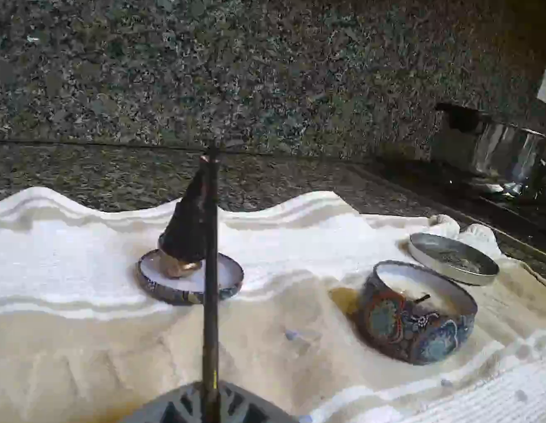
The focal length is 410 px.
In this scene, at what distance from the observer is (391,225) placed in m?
0.444

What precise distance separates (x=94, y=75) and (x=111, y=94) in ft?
0.108

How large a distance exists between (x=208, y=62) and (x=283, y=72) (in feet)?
0.426

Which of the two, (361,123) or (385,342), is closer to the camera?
(385,342)

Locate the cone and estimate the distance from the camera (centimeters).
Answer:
(190, 226), 20.5 centimeters

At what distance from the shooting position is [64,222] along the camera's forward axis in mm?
254

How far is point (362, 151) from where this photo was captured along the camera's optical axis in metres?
0.815

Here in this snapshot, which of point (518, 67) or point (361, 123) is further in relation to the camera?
point (518, 67)

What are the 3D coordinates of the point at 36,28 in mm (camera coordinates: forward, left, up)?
(433, 266, 219)

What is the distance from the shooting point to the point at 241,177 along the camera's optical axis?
517mm

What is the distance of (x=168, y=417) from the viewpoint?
0.313 feet

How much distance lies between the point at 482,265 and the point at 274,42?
1.403 feet

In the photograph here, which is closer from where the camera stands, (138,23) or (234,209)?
(234,209)

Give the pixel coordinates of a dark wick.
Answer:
[421,300]

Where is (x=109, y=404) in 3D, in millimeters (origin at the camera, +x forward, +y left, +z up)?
(130, 58, -69)

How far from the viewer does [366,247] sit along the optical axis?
356 mm

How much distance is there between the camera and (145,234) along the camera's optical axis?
279 mm

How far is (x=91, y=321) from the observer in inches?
6.79

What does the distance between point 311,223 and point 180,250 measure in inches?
7.41
